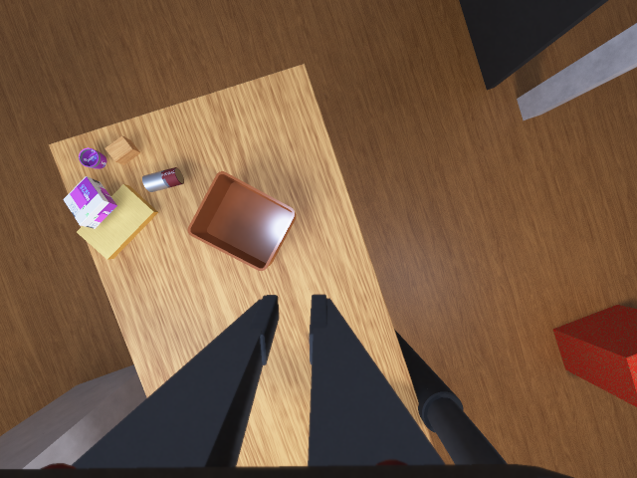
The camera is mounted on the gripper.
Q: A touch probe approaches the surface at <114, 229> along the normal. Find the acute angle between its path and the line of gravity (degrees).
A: 0°
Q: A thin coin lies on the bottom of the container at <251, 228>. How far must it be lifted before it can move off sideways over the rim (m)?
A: 0.072 m
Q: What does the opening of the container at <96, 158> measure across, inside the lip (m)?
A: 0.032 m
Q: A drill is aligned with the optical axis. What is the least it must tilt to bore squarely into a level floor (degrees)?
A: 3°
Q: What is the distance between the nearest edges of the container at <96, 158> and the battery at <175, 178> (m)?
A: 0.086 m
